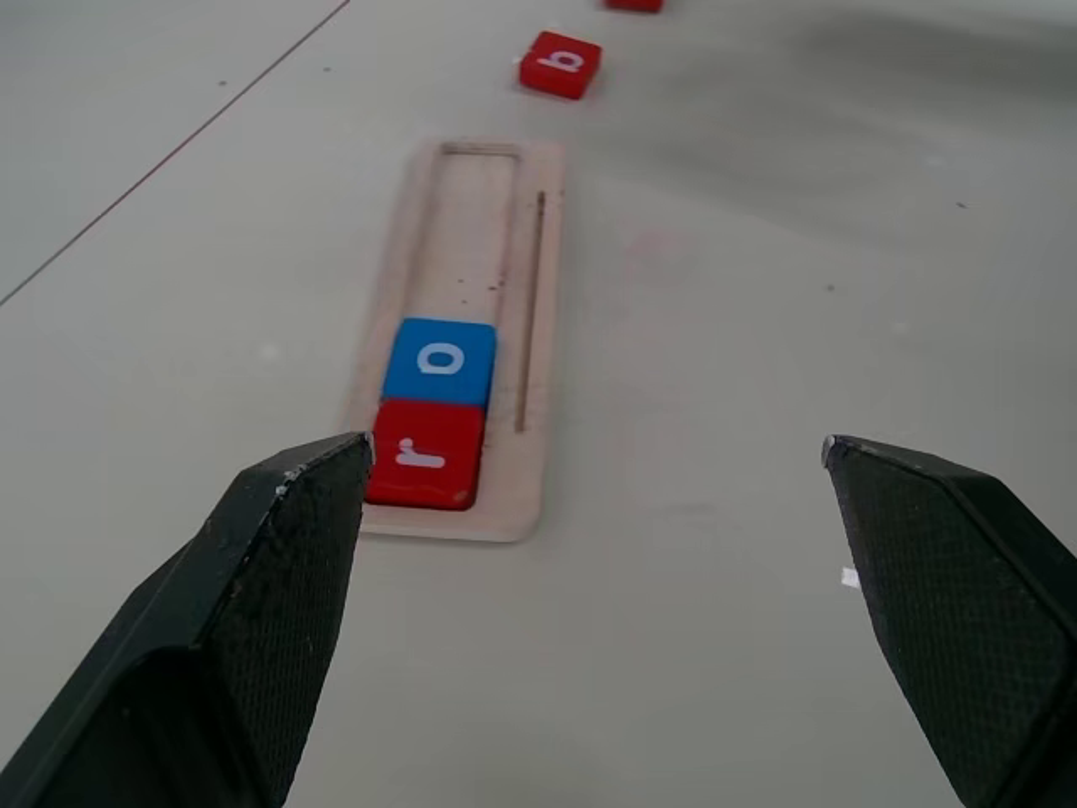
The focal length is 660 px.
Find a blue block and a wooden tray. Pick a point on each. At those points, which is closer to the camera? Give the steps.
Blue block: at (443, 357), depth ≈ 19.5 cm
Wooden tray: at (473, 251), depth ≈ 22.5 cm
Comparison: 19.5 < 22.5
Answer: blue block
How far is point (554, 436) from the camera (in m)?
0.187
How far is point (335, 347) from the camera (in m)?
0.199
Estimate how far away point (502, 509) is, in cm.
17.3
